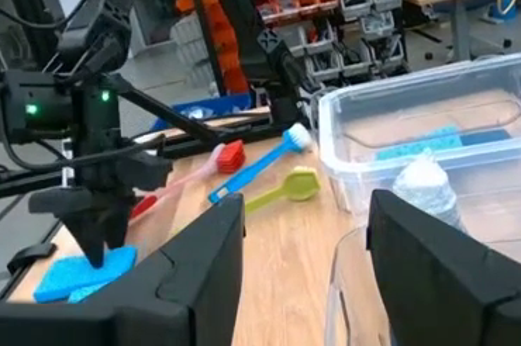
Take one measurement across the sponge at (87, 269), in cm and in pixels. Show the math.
Physical size ~ 11.3 cm
Edges: (37, 287), (135, 254)
Size in pixels = sqrt((135 - 37)**2 + (287 - 254)**2) = 103 px
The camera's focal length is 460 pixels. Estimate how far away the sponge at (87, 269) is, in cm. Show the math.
Depth = focal length * physical size / size in pixels = 460 * 11.3 / 103 = 50.5 cm
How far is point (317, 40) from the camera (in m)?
2.473
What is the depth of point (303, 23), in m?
2.438
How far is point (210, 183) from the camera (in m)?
0.678
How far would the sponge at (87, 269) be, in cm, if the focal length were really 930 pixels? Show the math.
Depth = focal length * physical size / size in pixels = 930 * 11.3 / 103 = 102.0 cm
